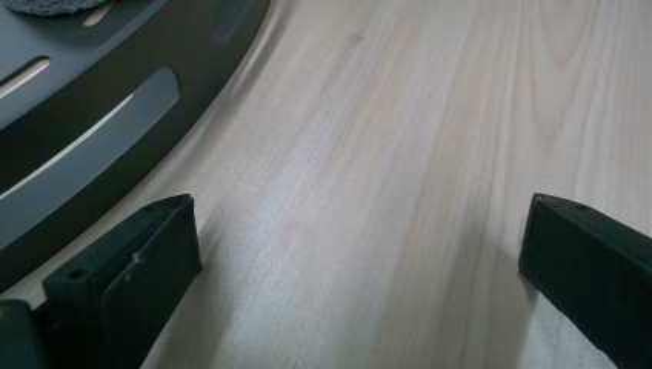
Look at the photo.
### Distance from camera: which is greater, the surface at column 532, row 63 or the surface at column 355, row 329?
the surface at column 532, row 63

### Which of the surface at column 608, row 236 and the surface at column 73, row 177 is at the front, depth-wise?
the surface at column 608, row 236

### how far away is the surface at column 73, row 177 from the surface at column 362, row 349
10.3 cm

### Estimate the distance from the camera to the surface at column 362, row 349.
8.9 cm

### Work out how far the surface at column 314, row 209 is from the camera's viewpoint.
10.6 cm

